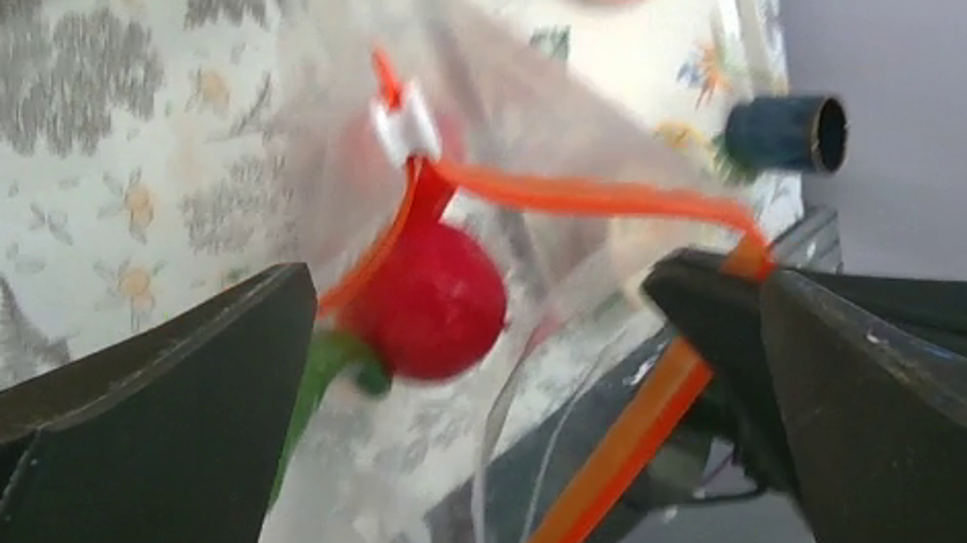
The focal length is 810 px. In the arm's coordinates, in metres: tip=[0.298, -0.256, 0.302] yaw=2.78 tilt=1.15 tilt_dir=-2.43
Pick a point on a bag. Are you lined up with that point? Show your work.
Bag: pixel (355, 539)
Where the gripper would land if it went straight down: (78, 252)
Gap right in the picture ≈ 0.146 m
Gap up in the picture ≈ -0.159 m
Picture right, in the arm's axes = (cos(yaw), sin(yaw)) = (cos(2.78), sin(2.78)) = (-0.935, 0.354)
Picture up, in the arm's axes = (-sin(yaw), cos(yaw)) = (-0.354, -0.935)
Move = gap right * picture right + gap up * picture up = 0.146 * (-0.935, 0.354) + (-0.159) * (-0.354, -0.935) = (-0.080, 0.200) m
Target = tip + move = (0.298, -0.256) + (-0.080, 0.200) = (0.218, -0.056) m
Length of the move = sqrt((-0.080)^2 + 0.200^2) = 0.215 m
Lined up (within 0.02 m)? 0.215 >= 0.02, so no
